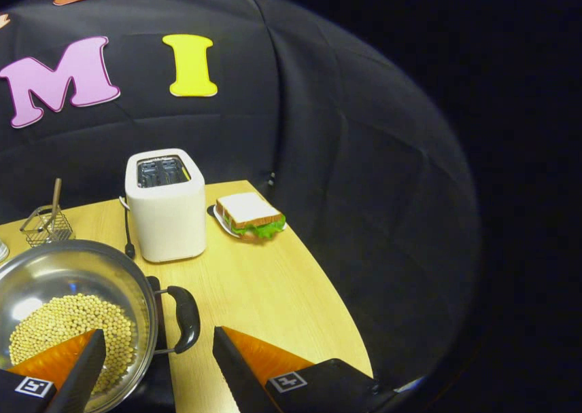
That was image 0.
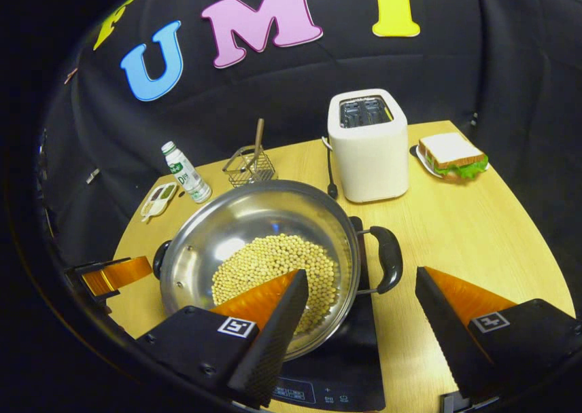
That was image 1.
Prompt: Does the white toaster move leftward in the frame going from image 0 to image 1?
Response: no

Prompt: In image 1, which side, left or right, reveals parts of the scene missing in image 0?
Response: left

